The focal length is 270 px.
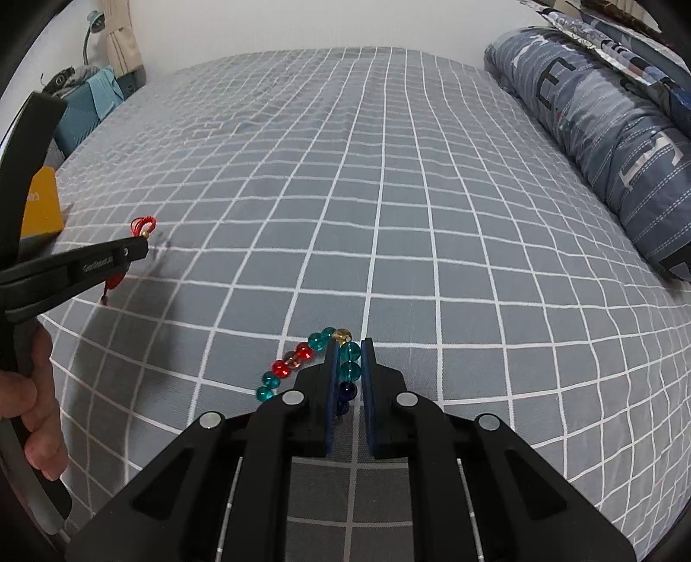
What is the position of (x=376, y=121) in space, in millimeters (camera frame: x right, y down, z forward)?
(40, -273, 396)

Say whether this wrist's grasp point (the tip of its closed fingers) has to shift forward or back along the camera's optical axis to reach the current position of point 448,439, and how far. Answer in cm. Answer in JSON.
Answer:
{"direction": "back", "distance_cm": 7.5}

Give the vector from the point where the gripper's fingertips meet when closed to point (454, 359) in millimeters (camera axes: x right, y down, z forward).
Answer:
(64, 14, 28)

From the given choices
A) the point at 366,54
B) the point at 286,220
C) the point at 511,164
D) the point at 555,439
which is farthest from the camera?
the point at 366,54

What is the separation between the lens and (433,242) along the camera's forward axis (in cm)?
22.0

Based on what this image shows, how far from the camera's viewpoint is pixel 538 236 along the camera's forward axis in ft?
0.775

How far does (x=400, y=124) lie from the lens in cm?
39.2

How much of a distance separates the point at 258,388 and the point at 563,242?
0.328 meters

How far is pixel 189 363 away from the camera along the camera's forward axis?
145 millimetres

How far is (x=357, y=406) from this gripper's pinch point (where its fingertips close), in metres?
0.036

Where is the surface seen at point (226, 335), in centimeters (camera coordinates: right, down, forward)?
(-8.4, 3.6, 16.0)

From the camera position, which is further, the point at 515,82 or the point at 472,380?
the point at 515,82

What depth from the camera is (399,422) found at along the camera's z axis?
2.59 inches

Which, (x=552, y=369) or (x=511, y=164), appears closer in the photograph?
(x=552, y=369)

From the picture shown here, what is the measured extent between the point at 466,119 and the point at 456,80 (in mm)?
271

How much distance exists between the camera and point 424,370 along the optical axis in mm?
153

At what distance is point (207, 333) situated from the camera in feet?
0.524

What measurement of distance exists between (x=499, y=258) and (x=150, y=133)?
714 mm

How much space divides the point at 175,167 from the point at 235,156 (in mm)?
101

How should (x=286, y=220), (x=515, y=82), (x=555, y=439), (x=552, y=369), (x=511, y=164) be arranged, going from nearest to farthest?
(x=555, y=439) → (x=552, y=369) → (x=286, y=220) → (x=511, y=164) → (x=515, y=82)

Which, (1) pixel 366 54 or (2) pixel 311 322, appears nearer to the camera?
(2) pixel 311 322

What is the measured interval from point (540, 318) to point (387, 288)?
13.0 cm

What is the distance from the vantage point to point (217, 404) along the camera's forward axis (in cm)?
13.3

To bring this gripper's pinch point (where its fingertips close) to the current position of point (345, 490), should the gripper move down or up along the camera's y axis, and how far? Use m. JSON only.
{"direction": "down", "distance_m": 0.076}

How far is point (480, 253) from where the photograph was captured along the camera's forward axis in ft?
0.704

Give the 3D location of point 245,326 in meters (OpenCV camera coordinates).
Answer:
(-0.071, 0.030, 0.165)

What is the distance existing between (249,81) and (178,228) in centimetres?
60.9
